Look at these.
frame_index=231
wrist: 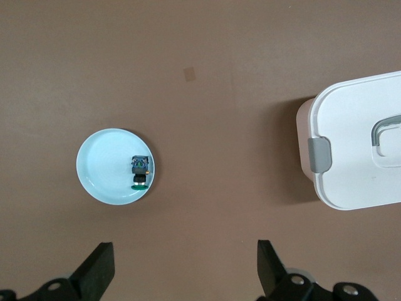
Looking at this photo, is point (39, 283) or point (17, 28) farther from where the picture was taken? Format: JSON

{"answer": "point (39, 283)"}

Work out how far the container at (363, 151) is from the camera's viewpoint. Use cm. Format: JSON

{"answer_cm": 43.3}

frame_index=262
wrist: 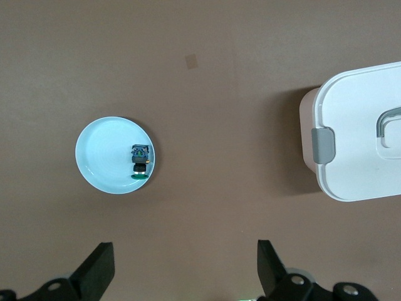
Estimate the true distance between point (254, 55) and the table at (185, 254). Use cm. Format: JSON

{"answer_cm": 52.2}

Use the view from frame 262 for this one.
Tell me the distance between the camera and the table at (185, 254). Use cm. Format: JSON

{"answer_cm": 64.0}

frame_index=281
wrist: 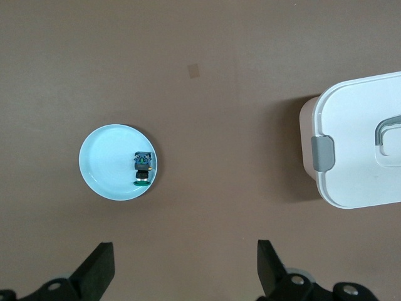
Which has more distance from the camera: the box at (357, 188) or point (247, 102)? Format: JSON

{"answer": "point (247, 102)"}

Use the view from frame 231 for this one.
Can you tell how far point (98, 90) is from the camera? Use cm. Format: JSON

{"answer_cm": 56.0}

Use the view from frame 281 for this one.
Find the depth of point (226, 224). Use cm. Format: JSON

{"answer_cm": 62.3}

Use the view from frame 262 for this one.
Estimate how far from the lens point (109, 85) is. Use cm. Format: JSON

{"answer_cm": 54.8}

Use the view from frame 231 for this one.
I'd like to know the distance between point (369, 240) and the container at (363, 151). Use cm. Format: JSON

{"answer_cm": 33.6}

